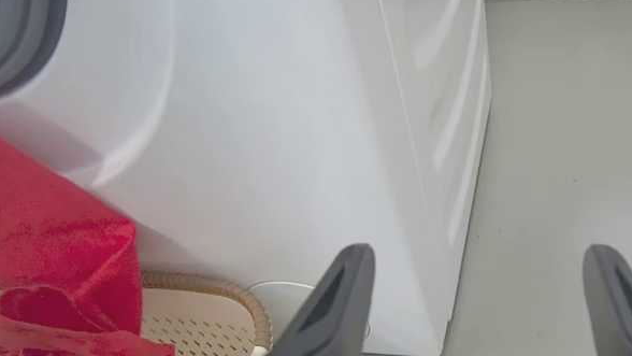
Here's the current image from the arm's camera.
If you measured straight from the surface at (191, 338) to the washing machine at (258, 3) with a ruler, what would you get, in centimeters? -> ~32.4 cm
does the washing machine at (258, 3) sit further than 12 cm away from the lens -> yep
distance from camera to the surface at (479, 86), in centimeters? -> ~55.1 cm
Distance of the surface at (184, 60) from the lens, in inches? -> ~11.0 in
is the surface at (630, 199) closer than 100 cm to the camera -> yep
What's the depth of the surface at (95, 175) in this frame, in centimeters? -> ~38.9 cm
